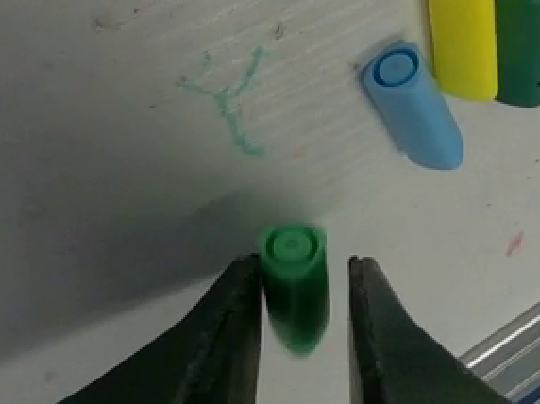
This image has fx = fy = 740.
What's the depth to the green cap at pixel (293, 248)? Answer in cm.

13.9 cm.

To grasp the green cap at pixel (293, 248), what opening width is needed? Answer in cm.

Looks like 1.2 cm.

